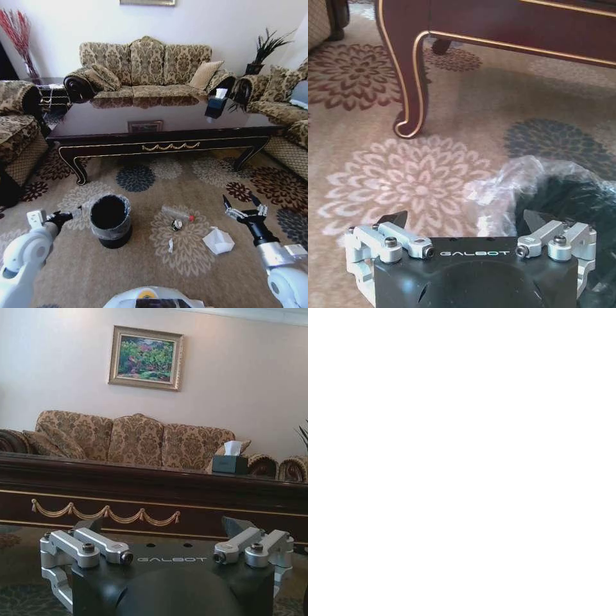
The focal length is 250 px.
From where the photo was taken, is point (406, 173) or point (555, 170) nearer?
point (555, 170)

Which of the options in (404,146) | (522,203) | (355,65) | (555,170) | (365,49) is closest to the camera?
(522,203)

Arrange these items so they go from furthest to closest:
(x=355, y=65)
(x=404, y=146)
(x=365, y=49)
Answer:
(x=365, y=49)
(x=355, y=65)
(x=404, y=146)

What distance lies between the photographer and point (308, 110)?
74.7 centimetres

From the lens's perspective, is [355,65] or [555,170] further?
[355,65]

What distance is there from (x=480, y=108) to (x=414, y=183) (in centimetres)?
42.0

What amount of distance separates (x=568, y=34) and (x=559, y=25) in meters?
0.027

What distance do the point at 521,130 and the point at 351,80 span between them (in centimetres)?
64.0

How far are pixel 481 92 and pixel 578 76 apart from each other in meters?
0.599

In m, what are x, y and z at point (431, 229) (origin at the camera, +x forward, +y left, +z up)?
(0.529, 0.065, -0.159)

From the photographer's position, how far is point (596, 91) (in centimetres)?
117.8

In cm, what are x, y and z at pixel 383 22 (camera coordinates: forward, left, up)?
(52.6, 16.6, 27.7)

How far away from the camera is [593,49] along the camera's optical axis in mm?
538

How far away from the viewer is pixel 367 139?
0.695 m

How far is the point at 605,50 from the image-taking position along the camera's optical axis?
0.537 metres

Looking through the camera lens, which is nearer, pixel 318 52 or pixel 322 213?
pixel 322 213

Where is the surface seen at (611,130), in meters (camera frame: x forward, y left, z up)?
(0.932, -0.545, 0.085)

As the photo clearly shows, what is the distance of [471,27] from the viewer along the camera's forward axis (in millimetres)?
523

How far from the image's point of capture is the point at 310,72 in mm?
911

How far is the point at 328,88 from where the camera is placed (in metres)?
0.852

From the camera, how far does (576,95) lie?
111.2 cm

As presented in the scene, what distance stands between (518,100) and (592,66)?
708 millimetres

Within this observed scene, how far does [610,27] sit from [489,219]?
47.9 centimetres
